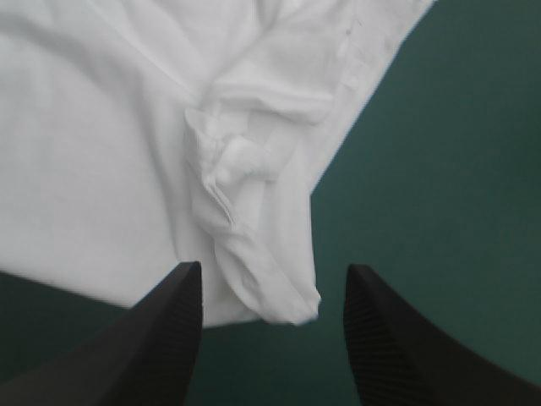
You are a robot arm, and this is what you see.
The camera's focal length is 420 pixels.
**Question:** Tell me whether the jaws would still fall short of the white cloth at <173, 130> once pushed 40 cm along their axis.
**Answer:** No

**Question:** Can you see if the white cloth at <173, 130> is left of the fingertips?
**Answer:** Yes

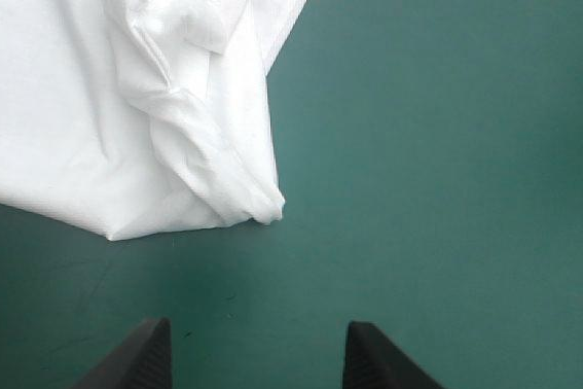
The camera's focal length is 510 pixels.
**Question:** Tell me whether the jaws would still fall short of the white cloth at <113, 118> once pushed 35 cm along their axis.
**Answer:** No

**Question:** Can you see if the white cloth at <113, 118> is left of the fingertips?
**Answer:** Yes

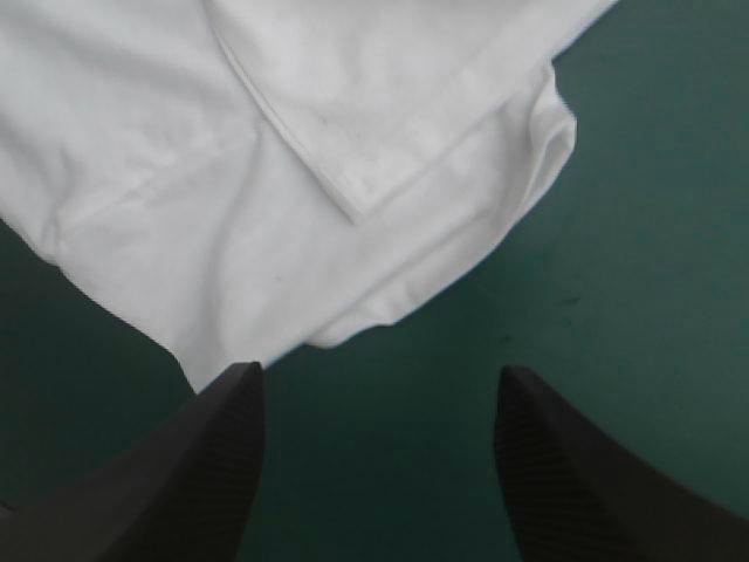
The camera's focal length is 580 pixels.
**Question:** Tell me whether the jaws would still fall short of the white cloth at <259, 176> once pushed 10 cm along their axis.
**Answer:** Yes

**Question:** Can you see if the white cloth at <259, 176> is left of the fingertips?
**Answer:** Yes

